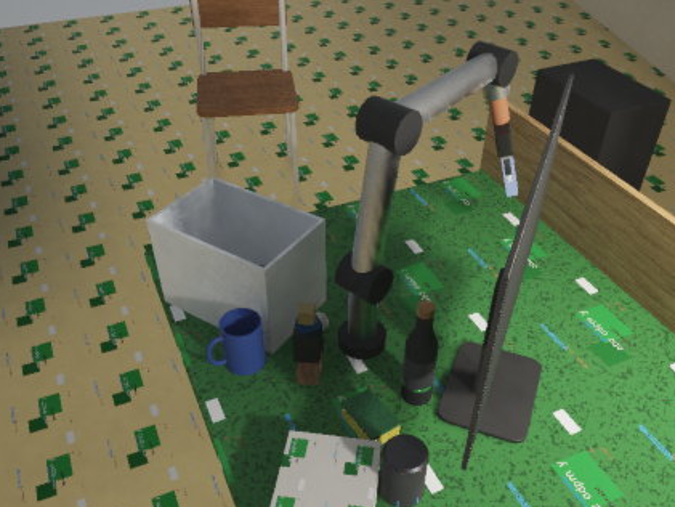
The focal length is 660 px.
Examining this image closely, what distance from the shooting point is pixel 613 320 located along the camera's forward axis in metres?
1.423

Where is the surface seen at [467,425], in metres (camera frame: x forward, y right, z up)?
(1.188, 0.240, -0.317)

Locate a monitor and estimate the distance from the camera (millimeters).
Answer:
(513,368), 1299 millimeters

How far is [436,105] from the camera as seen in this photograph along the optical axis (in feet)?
3.855

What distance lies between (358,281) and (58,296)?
1.790 metres

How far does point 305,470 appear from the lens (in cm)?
106.0

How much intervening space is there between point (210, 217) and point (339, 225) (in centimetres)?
35.5

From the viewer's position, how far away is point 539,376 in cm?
128.2

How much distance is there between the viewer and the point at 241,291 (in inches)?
50.59

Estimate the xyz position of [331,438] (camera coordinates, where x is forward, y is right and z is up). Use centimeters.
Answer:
(110.9, -1.0, -31.7)

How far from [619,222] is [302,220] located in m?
0.712

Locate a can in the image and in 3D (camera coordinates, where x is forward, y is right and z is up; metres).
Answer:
[403, 470], at (1.001, 0.103, -0.337)

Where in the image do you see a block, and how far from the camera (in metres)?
(307, 345), 1.245 metres

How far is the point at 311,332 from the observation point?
1.240m

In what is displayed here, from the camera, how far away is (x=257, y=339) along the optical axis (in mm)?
1260

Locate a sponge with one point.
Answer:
[369, 417]

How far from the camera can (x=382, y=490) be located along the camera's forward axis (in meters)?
1.070

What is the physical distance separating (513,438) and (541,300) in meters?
0.410
